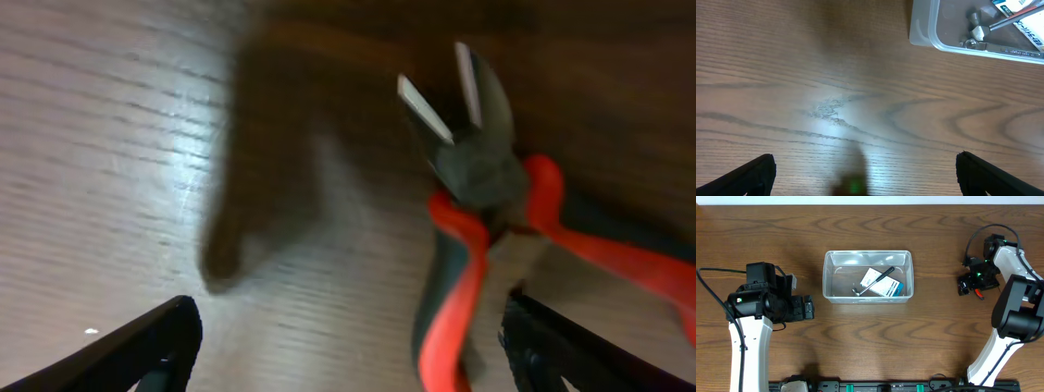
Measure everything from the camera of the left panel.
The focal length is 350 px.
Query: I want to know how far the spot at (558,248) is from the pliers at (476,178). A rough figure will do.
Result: 0.04 meters
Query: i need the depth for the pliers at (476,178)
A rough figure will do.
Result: 0.06 meters
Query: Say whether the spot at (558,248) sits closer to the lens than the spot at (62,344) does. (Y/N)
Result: Y
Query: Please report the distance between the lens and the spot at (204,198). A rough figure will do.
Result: 0.08 meters
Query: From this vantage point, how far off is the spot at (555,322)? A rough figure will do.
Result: 0.07 meters
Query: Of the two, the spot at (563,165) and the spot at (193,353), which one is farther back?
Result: The spot at (193,353)
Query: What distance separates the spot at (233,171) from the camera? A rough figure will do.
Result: 0.08 meters
